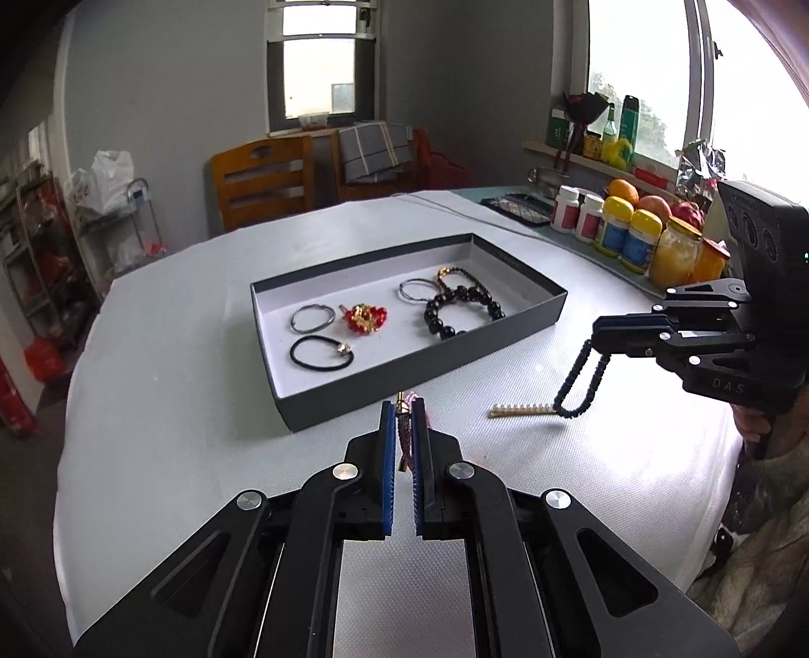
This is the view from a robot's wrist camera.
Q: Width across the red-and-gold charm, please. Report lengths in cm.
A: 4.2
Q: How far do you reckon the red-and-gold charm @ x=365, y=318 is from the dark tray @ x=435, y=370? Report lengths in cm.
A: 9.7
